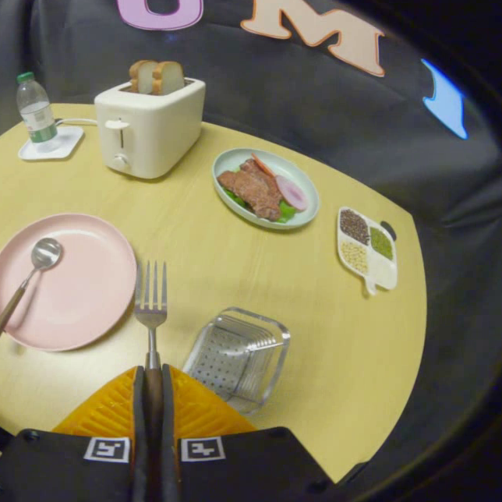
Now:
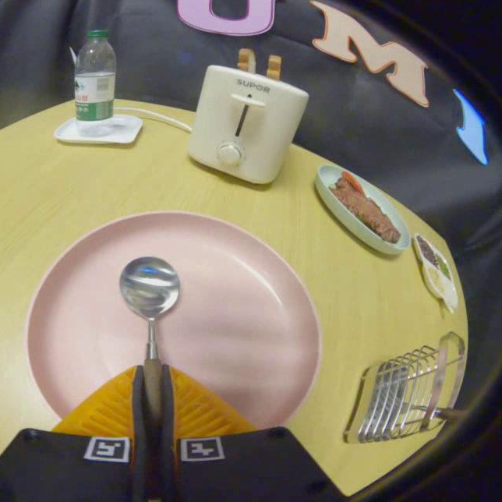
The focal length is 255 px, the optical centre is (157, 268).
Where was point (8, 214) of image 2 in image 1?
out of view
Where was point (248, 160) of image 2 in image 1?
[134, 163]
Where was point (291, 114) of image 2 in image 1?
[156, 124]
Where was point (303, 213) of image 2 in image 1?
[188, 198]
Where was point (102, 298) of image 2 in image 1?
[28, 266]
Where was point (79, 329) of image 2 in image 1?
[16, 281]
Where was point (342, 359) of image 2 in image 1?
[178, 312]
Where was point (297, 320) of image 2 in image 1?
[130, 279]
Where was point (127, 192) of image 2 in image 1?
[56, 197]
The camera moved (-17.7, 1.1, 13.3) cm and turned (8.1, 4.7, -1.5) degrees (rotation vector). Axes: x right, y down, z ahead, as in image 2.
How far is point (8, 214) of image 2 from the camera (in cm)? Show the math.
In image 1: out of view, so can't triangulate
Depth by eye ≈ 24.8 cm
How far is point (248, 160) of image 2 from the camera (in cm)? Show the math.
In image 1: (134, 163)
Lens distortion: too large to triangulate
Depth by eye ≈ 27.7 cm
